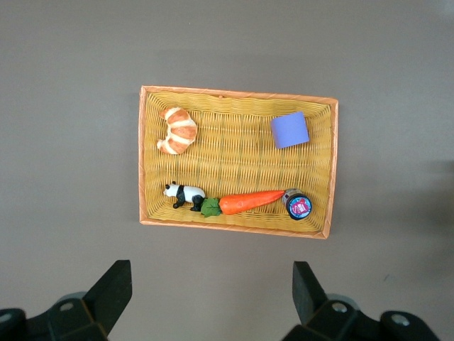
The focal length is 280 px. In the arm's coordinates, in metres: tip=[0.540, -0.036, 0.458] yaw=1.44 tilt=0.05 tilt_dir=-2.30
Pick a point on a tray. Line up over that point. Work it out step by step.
Tray: at (234, 93)
Going straight down, the gripper lands at: (233, 188)
Error right in the image ≈ 0.009 m
Error up in the image ≈ 0.196 m
Image right, in the arm's axes = (cos(yaw), sin(yaw)) = (cos(1.44), sin(1.44)) = (0.130, 0.991)
Image up, in the arm's axes = (-sin(yaw), cos(yaw)) = (-0.991, 0.130)
Move = error right × image right + error up × image up = 0.009 × (0.130, 0.991) + 0.196 × (-0.991, 0.130) = (-0.193, 0.034) m
Goal = tip + move = (0.540, -0.036) + (-0.193, 0.034) = (0.347, -0.002) m
Length of the move = √((-0.193)² + 0.034²) = 0.196 m
Lined up before moving (within 0.02 m)? 0.196 ≥ 0.02, so no
